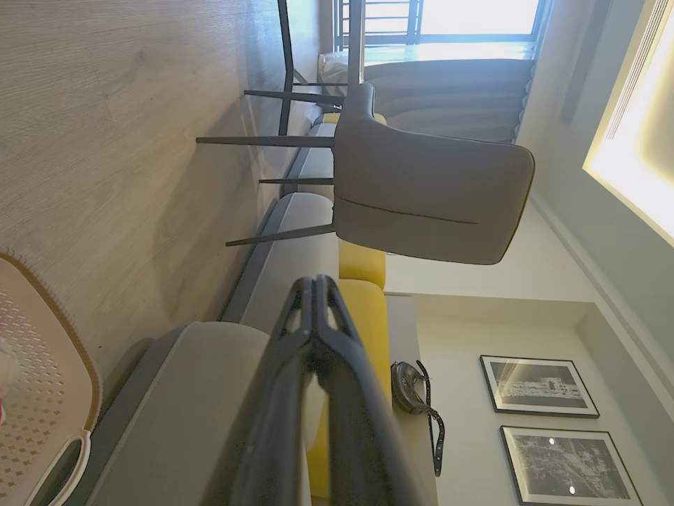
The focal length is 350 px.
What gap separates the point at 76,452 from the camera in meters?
0.408

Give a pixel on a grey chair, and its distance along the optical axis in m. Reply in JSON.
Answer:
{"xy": [430, 190], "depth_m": 0.979}

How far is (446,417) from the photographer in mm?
2419

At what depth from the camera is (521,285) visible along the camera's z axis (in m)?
2.903

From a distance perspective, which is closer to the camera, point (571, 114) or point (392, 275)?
point (392, 275)

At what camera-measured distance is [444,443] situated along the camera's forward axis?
7.512ft

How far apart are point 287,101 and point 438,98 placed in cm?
263.7

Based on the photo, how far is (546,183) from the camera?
3.746 metres

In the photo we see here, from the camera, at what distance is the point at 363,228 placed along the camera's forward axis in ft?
3.752

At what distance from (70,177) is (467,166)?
0.896 meters

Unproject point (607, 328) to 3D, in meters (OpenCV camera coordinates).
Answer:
(2.053, 0.573, 2.637)

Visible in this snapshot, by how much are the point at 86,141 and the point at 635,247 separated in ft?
11.433

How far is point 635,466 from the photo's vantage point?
2.182 metres

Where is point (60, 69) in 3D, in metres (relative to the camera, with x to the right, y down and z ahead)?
(-0.460, -0.304, 0.521)

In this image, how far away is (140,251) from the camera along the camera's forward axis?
0.758m

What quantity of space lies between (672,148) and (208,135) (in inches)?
112.48

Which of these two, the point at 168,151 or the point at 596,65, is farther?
the point at 596,65

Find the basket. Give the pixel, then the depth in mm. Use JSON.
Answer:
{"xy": [44, 365], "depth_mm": 427}
